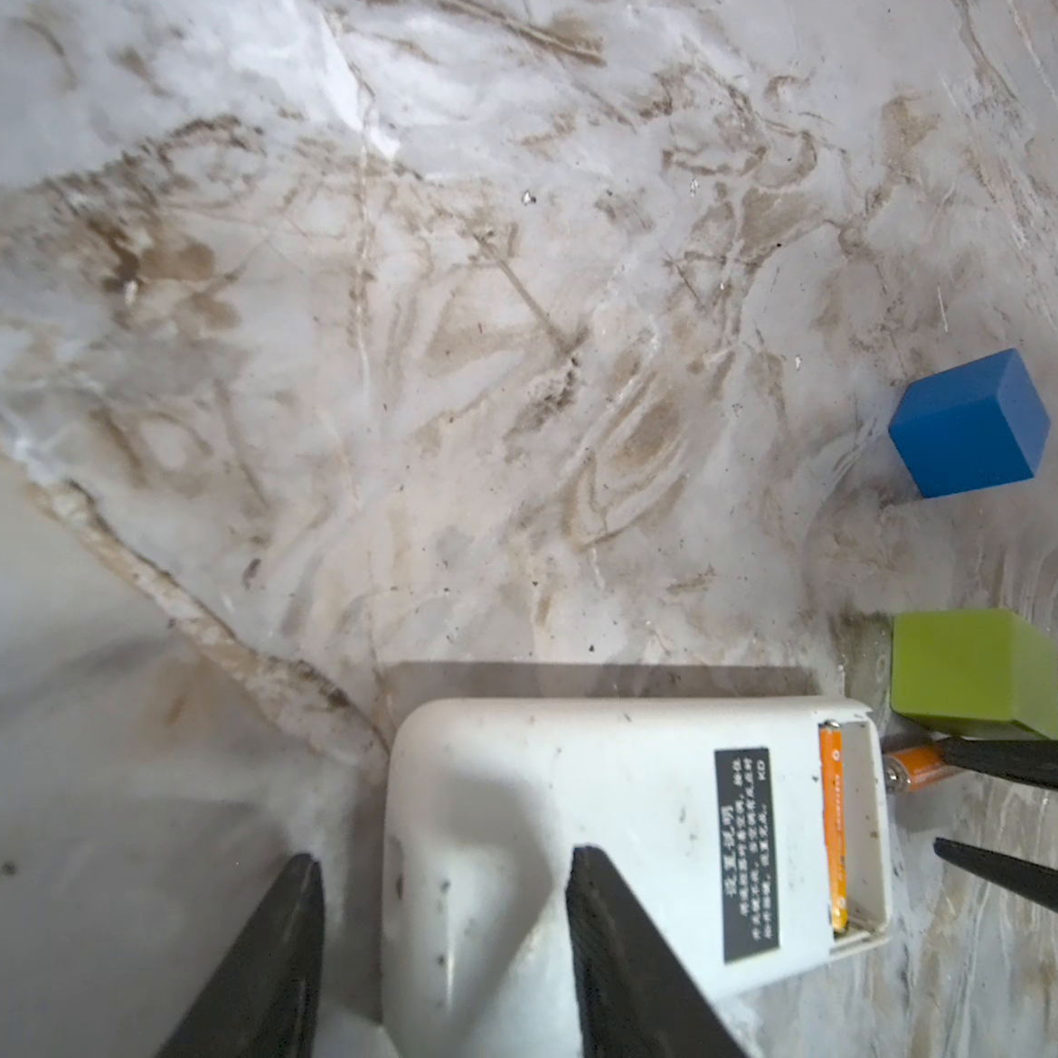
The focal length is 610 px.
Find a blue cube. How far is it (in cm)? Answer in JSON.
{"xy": [972, 415], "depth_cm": 19.1}
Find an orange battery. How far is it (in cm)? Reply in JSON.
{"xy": [827, 728], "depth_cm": 14.6}
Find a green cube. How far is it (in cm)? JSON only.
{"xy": [972, 660], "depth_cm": 17.4}
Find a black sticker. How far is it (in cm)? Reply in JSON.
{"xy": [742, 766], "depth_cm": 12.7}
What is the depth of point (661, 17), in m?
0.180
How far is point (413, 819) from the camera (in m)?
0.097
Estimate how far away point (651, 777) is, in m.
0.115
